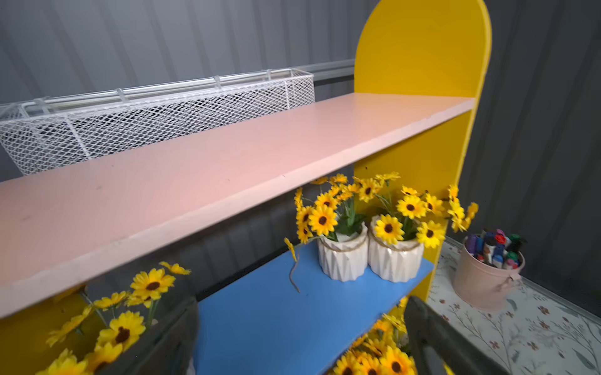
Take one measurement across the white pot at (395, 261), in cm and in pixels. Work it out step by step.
Physical span ≈ 9.0 cm
Edges: (370, 240), (417, 271)
Span in the image = √((417 − 370)² + (271 − 240)²) = 56 px
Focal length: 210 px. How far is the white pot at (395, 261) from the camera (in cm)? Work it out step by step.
Distance = focal length × physical span / span in the image = 210 × 9.0 / 56 = 33.8 cm
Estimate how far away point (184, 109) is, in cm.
31.1
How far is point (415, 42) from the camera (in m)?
0.288
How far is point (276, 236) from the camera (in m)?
0.603
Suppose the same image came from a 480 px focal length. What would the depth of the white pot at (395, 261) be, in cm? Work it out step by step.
Distance = focal length × physical span / span in the image = 480 × 9.0 / 56 = 77.1 cm
